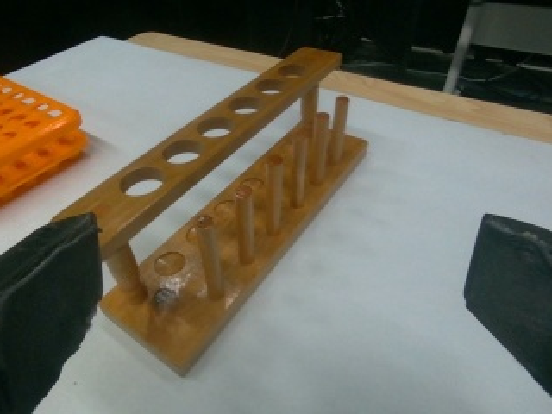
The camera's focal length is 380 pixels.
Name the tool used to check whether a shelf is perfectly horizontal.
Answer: A spirit level
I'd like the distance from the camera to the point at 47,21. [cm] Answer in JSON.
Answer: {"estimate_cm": 102.9}
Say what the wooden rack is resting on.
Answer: A white tabletop
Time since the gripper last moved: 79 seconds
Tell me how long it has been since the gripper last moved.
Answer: It has been 79 seconds since the gripper last moved.
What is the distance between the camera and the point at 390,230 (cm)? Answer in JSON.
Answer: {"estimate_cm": 27.5}
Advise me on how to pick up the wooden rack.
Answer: Grip it firmly by its top bar and lift it straight up, keeping it level.
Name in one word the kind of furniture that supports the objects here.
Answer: Table
